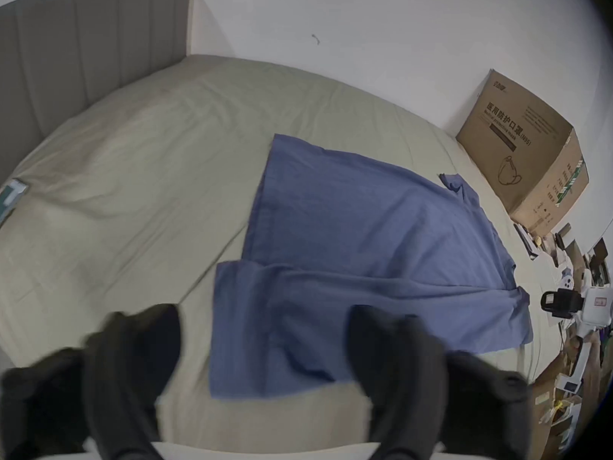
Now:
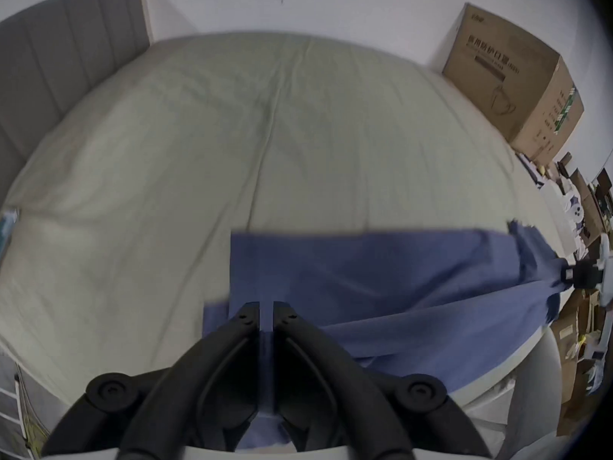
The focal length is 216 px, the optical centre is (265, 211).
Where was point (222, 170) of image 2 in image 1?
[233, 202]
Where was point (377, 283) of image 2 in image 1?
hidden
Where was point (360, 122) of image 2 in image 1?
[371, 178]
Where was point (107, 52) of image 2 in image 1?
[144, 53]
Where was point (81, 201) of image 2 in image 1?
[90, 196]
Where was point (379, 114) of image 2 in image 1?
[390, 172]
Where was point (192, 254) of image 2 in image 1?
[191, 278]
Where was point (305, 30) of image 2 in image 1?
[334, 74]
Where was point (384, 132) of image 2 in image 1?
[391, 191]
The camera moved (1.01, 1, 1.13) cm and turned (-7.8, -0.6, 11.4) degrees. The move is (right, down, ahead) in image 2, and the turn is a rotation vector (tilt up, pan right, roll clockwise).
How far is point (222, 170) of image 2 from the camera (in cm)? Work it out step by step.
Match in image 1: (233, 202)
Lens distortion: small
Corrected for the turn = (233, 202) rotated by (7.8, 0.6, -11.4) degrees = (231, 179)
Shift in x = 231 - 222 = 9 px, too small to triangulate
Depth ≈ 25.0 cm
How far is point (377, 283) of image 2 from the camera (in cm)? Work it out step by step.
Match in image 1: hidden, so can't triangulate
Depth ≈ 17.7 cm
